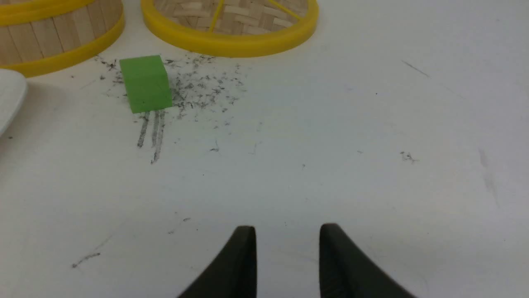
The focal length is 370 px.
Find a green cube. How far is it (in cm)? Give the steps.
Location: (146, 79)
Edge pixels: (141, 57), (151, 110)
Span in the image = √((151 − 141)² + (110 − 57)²) = 54 px
True span ≈ 4.6 cm
Distance = focal length × true span / span in the image = 370 × 4.6 / 54 = 31.5 cm
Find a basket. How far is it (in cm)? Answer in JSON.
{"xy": [58, 32], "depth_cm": 34.7}
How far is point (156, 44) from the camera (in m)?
0.414
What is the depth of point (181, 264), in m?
0.229
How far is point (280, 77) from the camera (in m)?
0.387
